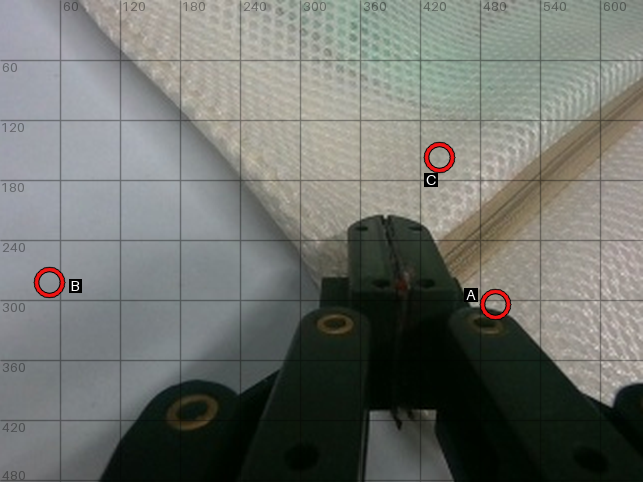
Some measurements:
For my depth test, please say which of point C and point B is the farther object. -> Point C
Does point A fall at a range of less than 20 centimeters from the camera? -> Yes
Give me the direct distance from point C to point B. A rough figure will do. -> Roughly 10 centimeters
